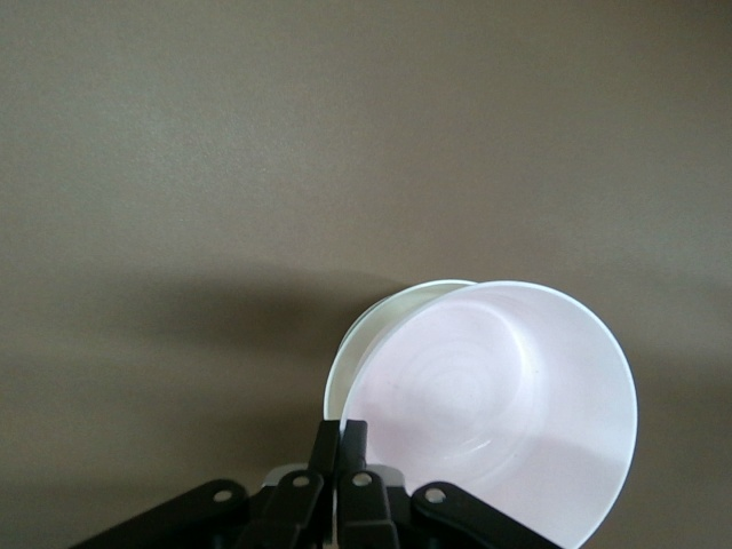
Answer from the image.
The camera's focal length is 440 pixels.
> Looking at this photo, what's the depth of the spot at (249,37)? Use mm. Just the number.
218
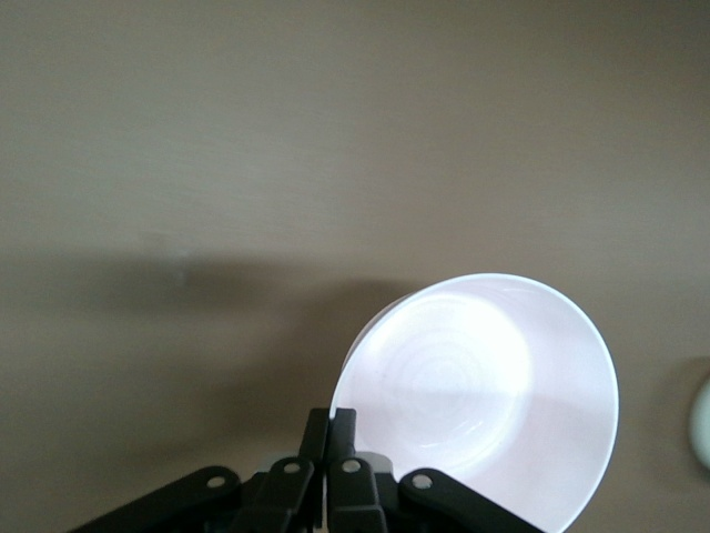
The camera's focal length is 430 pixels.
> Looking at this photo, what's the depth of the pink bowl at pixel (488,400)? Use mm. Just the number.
208
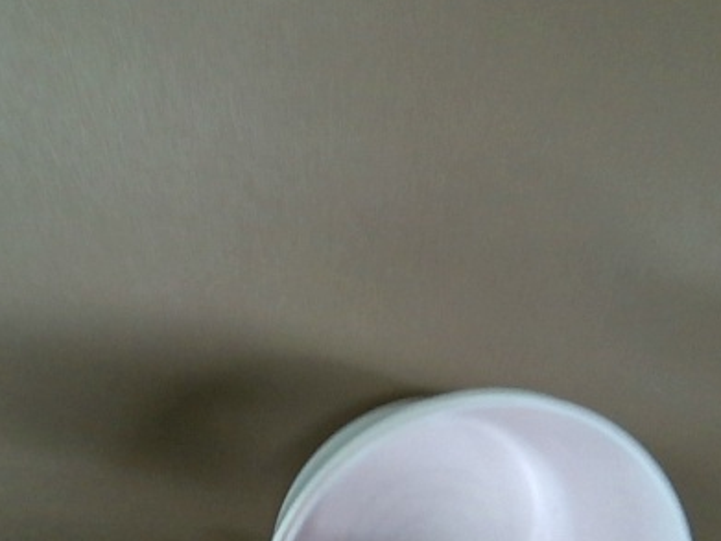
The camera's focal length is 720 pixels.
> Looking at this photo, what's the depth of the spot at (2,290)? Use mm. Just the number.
189
